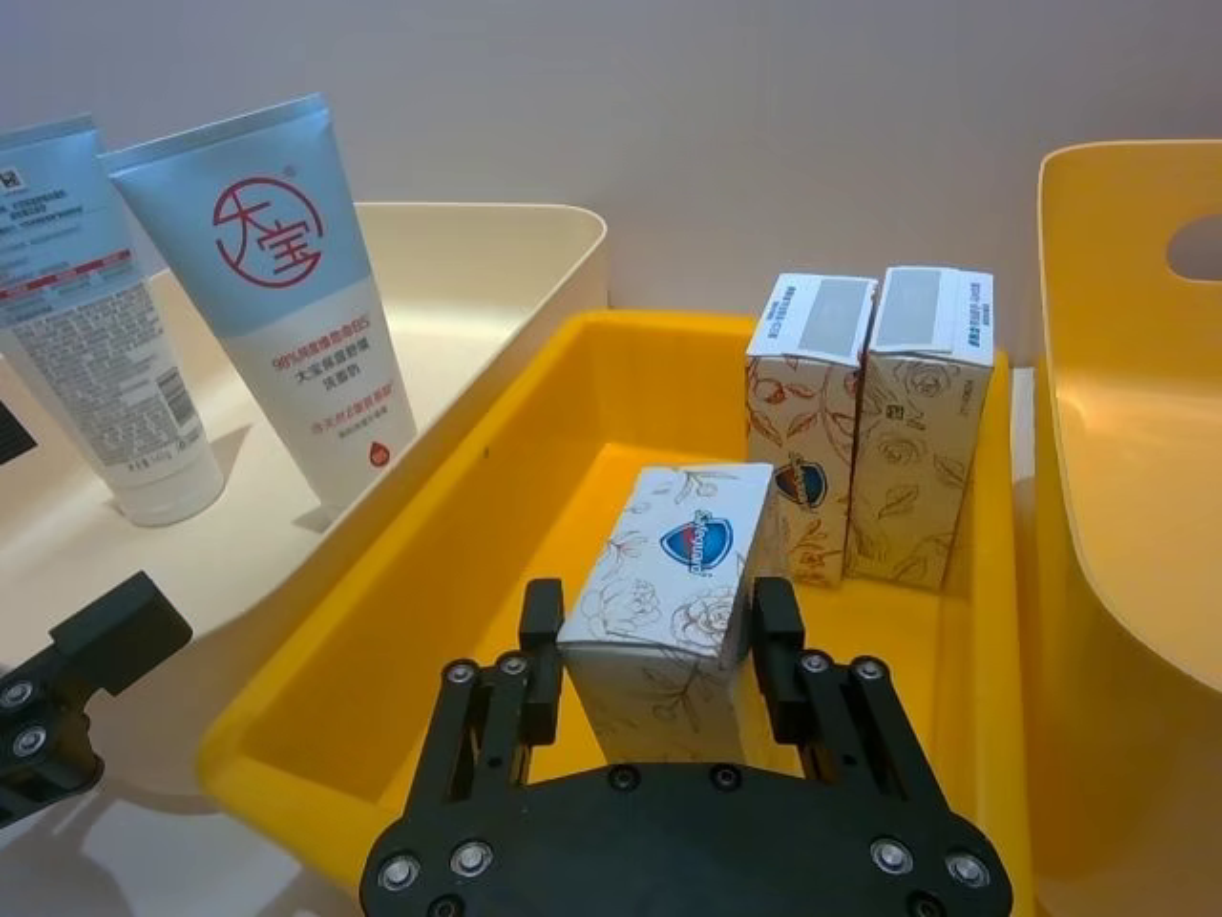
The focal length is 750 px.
> What's the distance to the tube at (83, 335) from the camera position? (in mm)
I'd estimate 311mm.
> open gripper how much for the red circle logo at (270, 224)? (in mm)
Close to 35mm.
> Need depth of the pale carton at (652, 644) from the camera. (in mm)
Its depth is about 154mm.
> Camera distance of the red circle logo at (270, 224)? (in mm)
It's roughly 266mm from the lens.
